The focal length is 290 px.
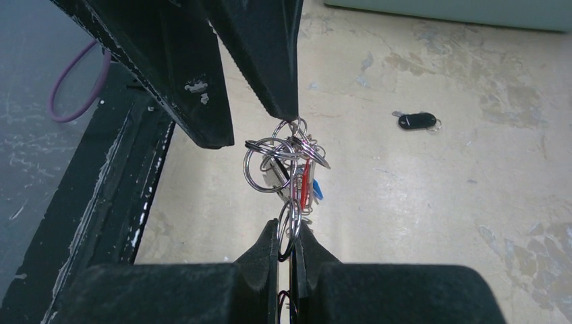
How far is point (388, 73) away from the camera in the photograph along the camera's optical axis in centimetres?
42.1

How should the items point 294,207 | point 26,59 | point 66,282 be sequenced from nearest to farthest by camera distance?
point 294,207
point 66,282
point 26,59

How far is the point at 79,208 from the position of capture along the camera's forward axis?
327 mm

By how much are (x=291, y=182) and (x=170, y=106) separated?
2.08 inches

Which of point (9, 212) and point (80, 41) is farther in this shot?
point (80, 41)

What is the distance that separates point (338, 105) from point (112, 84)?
0.321 metres

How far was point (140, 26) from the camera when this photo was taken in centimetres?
10.0

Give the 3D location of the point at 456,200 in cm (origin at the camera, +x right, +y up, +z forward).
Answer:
(18.6, -3.9, 32.8)

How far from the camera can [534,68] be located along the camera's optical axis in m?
0.420

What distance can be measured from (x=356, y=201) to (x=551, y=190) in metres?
0.225

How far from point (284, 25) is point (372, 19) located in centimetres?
44.9

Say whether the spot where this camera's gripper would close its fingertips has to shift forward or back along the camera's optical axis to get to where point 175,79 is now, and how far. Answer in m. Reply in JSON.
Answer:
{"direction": "back", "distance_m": 0.040}

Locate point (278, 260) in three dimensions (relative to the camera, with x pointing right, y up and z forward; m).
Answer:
(-0.004, -0.029, 0.088)

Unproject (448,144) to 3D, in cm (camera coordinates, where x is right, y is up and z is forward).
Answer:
(19.6, 2.6, 36.3)

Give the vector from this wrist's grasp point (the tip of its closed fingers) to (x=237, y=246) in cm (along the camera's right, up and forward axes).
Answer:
(-5.5, -5.9, 16.3)

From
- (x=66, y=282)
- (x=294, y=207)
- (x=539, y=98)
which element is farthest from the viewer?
(x=539, y=98)

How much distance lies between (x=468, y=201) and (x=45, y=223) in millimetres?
472

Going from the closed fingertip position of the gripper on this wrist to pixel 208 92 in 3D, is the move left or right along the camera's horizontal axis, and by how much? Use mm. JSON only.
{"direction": "left", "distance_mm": 32}

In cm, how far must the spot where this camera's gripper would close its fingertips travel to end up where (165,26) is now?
9.9

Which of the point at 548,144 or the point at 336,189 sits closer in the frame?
the point at 336,189

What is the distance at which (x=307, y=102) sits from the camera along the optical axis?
0.400 metres

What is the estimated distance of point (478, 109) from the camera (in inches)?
15.25

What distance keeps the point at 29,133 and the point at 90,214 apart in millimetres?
158

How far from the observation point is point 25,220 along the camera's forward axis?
32.2 centimetres

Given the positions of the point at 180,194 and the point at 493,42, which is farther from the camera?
the point at 493,42

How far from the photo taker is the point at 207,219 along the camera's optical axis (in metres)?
0.325

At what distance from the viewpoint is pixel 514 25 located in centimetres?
45.1
